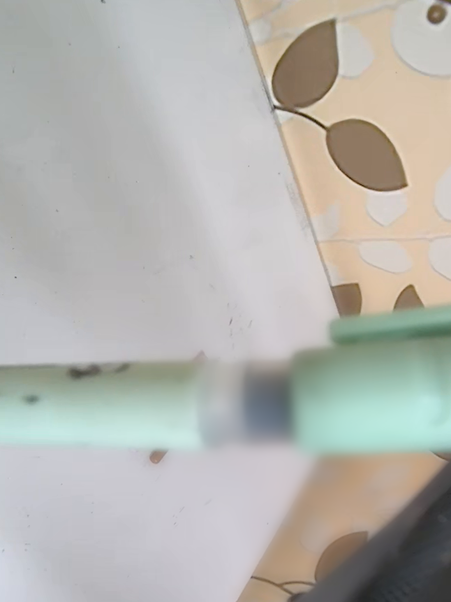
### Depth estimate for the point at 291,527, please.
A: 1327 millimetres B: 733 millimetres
B

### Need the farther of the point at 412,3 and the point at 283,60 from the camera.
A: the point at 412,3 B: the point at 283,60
B

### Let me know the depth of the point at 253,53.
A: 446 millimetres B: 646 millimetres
B

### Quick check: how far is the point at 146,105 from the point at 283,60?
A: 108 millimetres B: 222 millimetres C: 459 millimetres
B

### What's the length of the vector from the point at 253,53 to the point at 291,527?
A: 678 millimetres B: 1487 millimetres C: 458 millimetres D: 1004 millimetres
A

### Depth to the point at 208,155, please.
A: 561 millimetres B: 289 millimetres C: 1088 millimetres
A

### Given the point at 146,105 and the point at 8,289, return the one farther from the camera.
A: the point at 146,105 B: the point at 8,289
A

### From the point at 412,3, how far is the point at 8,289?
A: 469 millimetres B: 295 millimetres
A

